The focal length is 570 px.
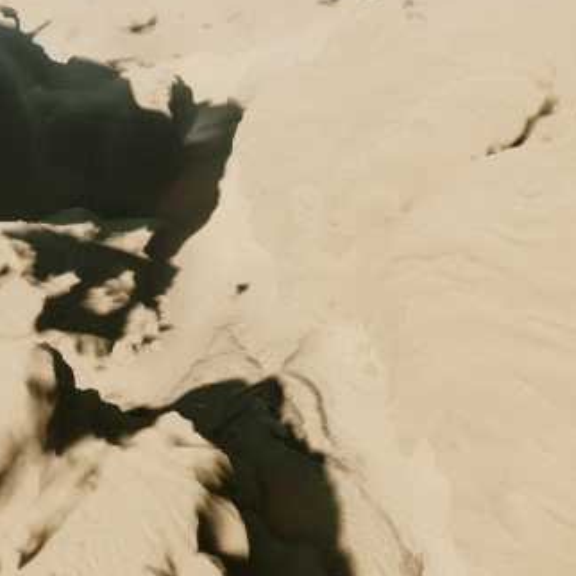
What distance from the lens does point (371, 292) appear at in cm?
2799

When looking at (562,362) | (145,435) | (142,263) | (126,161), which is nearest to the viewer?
(562,362)

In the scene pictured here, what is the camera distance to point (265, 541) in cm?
2542

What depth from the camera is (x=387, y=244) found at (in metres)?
31.0

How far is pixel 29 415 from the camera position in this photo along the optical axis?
24.0 metres

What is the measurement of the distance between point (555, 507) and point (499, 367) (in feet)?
16.4

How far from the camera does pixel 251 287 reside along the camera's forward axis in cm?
4504

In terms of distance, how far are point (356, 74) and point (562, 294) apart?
25049mm

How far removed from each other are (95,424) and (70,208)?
36.0 metres

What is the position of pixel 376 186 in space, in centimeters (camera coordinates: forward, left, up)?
(3068, -485, 560)

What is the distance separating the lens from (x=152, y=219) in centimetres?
5643

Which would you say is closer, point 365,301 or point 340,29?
point 365,301

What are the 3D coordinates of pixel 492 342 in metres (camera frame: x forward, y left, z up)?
(21.92, -7.83, -1.99)

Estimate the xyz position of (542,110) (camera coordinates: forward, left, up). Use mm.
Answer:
(27463, -12673, 8899)

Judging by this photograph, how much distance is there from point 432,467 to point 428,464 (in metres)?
0.27

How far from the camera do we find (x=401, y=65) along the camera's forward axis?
34936mm

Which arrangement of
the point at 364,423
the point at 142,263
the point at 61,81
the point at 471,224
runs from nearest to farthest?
the point at 471,224 < the point at 364,423 < the point at 142,263 < the point at 61,81

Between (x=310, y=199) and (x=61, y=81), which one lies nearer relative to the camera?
(x=310, y=199)

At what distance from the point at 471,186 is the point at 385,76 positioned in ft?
44.1

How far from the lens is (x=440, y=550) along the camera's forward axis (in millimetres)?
23670

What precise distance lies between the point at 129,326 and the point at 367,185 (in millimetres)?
21191

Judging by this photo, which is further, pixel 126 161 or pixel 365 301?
pixel 126 161
